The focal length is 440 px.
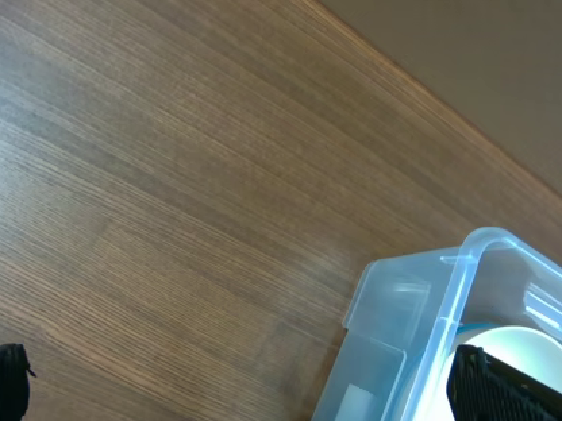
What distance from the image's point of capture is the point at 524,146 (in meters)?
0.476

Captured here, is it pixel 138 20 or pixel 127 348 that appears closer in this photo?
pixel 127 348

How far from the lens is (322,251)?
1.310ft

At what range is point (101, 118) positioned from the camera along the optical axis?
338mm

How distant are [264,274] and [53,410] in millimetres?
190

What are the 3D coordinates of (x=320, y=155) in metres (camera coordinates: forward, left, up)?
(0.410, -0.036, 0.050)

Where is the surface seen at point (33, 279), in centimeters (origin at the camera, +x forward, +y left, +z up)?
(30.5, 18.2, -5.1)

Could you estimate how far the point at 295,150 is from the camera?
15.77 inches

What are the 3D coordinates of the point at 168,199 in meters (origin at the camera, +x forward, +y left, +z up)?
(0.351, 0.092, 0.009)

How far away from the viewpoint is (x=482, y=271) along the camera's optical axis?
1.105 feet

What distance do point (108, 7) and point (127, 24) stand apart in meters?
0.020

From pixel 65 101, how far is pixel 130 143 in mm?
59

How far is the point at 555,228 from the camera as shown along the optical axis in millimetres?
513

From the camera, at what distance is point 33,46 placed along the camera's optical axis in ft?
1.061

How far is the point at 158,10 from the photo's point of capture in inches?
14.41

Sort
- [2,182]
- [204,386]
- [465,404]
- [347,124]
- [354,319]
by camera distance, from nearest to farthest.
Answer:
[465,404]
[2,182]
[204,386]
[354,319]
[347,124]

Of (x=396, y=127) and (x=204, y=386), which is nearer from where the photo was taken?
(x=204, y=386)

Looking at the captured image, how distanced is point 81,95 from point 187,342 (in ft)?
0.700

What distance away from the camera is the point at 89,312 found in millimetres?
318

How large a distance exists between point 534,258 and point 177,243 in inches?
10.07

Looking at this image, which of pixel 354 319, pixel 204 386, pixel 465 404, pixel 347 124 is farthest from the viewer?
pixel 347 124

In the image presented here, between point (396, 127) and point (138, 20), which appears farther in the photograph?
point (396, 127)
